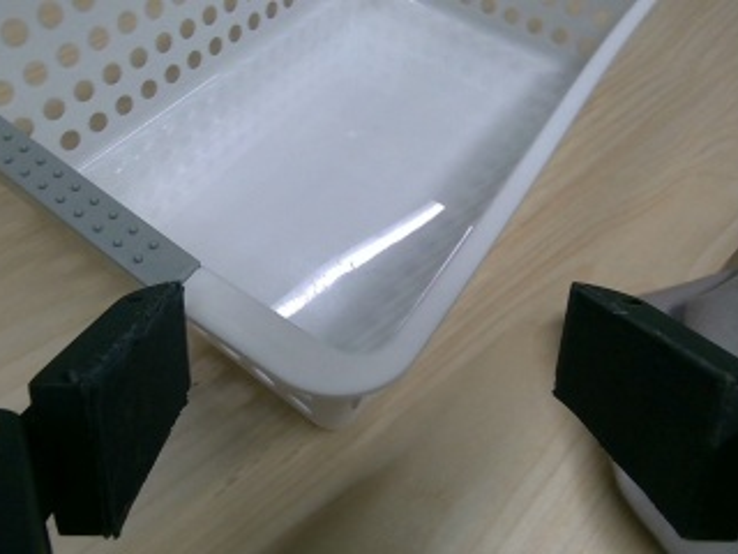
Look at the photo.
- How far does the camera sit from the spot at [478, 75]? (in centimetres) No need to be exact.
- Approximately 27 centimetres.
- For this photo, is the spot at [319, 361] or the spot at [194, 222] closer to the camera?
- The spot at [319, 361].
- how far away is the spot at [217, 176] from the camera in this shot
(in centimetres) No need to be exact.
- Approximately 22 centimetres.
